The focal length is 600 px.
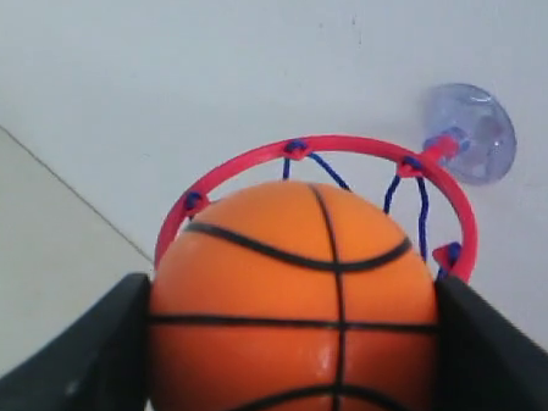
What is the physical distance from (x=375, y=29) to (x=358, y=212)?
0.503 feet

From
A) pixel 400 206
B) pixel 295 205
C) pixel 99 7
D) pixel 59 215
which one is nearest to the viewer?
pixel 295 205

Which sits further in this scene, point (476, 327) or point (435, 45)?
point (435, 45)

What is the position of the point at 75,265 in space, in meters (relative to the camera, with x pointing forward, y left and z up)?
(0.549, 0.176, -0.052)

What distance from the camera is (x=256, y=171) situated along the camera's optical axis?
34.0 cm

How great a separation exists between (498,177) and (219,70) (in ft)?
0.589

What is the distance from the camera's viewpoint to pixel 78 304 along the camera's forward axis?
506mm

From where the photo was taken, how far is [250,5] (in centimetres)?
29.9

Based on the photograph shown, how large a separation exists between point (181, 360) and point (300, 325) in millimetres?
21

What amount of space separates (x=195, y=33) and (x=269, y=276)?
0.278 m

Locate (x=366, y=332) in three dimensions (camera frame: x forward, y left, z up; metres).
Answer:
(0.096, -0.015, -0.020)

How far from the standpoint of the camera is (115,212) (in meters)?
0.569

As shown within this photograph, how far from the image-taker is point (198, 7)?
33.6 cm

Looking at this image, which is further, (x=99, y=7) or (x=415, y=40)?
(x=99, y=7)

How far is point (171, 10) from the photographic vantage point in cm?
35.9

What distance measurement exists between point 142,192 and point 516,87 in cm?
35.3

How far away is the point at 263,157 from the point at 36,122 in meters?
0.491

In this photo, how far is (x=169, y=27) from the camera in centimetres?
36.8

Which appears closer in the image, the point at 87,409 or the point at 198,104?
the point at 87,409

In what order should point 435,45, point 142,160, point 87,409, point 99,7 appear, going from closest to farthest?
point 87,409 < point 435,45 < point 99,7 < point 142,160

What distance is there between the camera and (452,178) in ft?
0.709

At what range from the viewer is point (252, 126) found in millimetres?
339

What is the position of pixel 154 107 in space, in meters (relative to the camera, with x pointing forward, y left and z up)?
(0.425, 0.085, 0.069)
